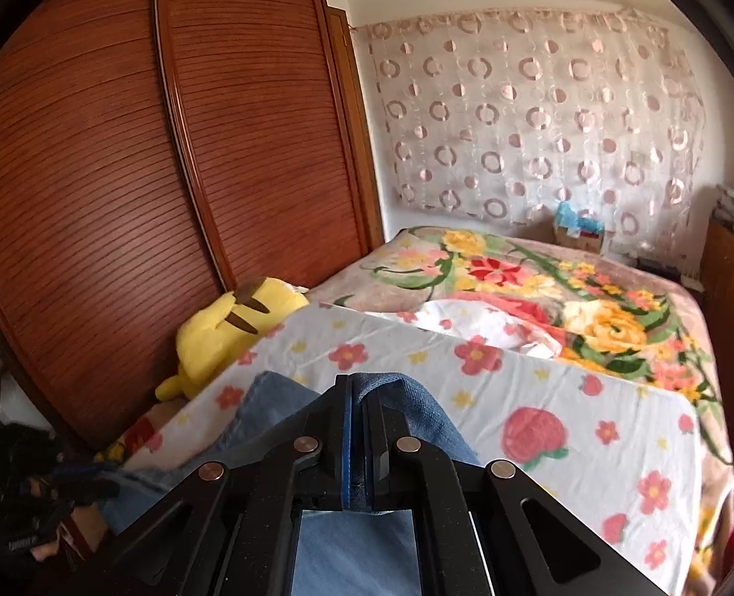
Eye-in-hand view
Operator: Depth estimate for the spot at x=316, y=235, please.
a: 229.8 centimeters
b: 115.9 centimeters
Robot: b
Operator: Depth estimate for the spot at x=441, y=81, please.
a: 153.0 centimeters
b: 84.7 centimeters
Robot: a
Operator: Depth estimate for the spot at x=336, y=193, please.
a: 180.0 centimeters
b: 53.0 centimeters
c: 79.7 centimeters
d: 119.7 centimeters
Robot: d
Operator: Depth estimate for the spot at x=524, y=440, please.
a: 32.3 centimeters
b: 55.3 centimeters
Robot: a
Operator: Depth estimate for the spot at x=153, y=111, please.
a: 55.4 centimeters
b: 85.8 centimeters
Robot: a
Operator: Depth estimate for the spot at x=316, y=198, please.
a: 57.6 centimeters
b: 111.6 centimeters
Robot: b
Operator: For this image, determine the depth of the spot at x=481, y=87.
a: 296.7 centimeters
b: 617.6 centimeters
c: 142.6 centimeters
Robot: c
